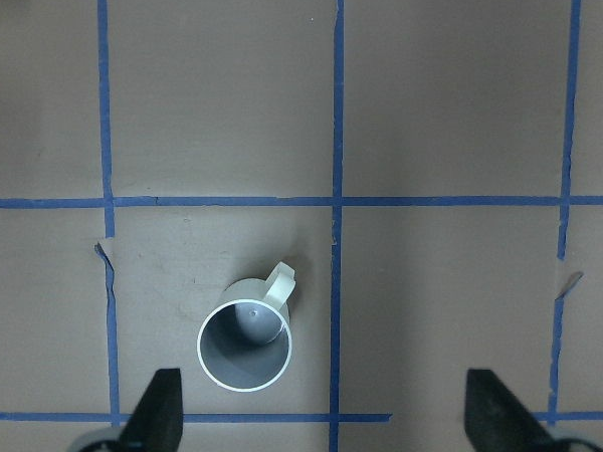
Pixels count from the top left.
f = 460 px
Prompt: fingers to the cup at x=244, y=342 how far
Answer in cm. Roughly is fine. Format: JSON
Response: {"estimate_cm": 35}

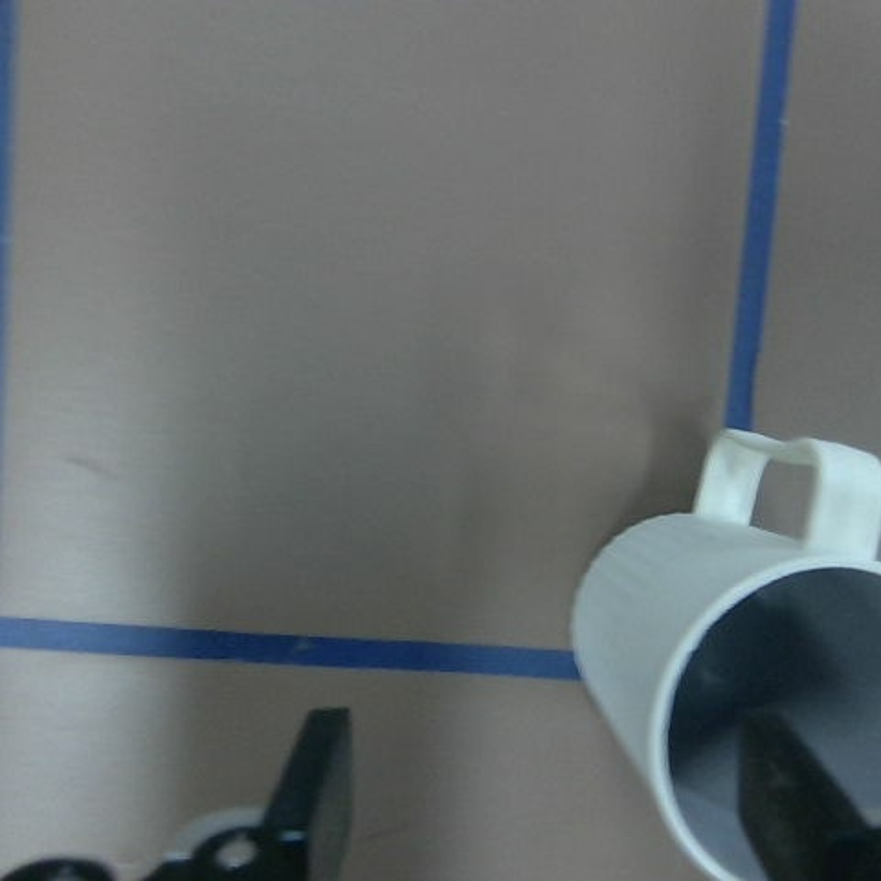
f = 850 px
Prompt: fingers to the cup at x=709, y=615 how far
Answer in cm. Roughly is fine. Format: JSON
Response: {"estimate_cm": 7}

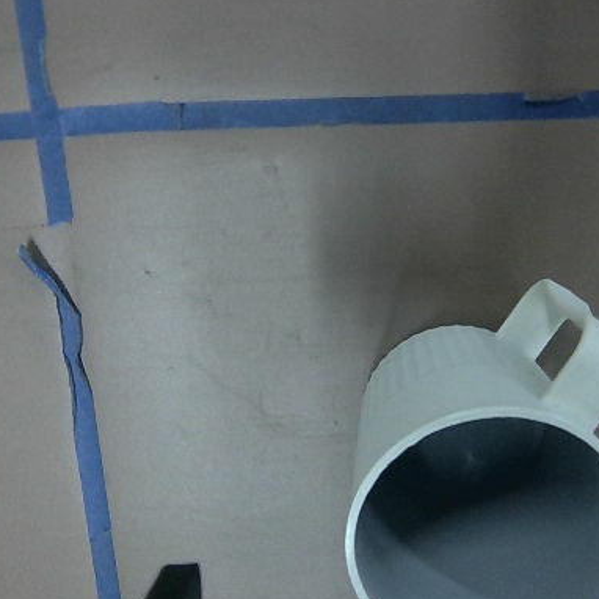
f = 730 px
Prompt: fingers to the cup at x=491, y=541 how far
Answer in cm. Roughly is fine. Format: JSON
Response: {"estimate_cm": 9}

